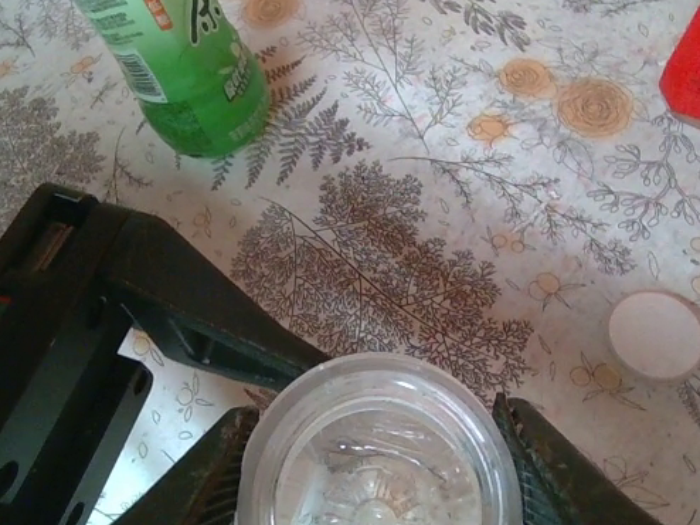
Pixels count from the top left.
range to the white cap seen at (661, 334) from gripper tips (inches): 7
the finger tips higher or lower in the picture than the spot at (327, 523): higher
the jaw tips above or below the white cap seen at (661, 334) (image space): below
